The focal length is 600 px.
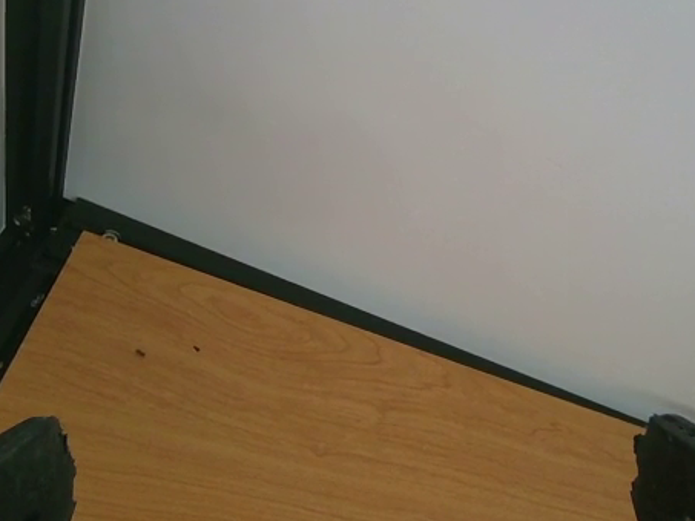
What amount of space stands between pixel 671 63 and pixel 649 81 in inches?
0.53

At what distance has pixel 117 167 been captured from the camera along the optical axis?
1.377 ft

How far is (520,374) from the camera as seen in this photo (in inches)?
21.22

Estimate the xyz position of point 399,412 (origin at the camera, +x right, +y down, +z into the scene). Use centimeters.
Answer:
(3.8, 11.1, 44.5)

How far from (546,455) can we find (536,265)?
16.0 cm

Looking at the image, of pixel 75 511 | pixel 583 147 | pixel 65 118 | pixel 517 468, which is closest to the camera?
pixel 75 511

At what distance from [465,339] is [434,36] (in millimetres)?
280

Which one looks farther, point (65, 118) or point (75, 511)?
point (65, 118)

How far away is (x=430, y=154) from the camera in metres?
0.372

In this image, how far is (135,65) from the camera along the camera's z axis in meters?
0.354

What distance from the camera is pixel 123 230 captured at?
17.62 inches

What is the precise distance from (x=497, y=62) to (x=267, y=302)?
0.235 metres

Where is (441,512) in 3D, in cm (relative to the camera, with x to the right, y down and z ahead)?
(6.4, 17.2, 41.5)

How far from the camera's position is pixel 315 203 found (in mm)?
419

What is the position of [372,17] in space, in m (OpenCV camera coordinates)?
(0.013, -0.129, 0.312)

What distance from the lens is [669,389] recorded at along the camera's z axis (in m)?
0.527

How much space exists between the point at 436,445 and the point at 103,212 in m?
0.302

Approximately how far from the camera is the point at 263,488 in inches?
14.67

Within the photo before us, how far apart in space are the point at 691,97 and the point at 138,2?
0.305 meters

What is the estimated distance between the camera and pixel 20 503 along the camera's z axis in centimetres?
8.2

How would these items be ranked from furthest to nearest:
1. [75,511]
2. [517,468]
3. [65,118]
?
[517,468] → [65,118] → [75,511]

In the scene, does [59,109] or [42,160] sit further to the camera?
[42,160]

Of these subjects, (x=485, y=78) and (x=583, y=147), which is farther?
(x=583, y=147)
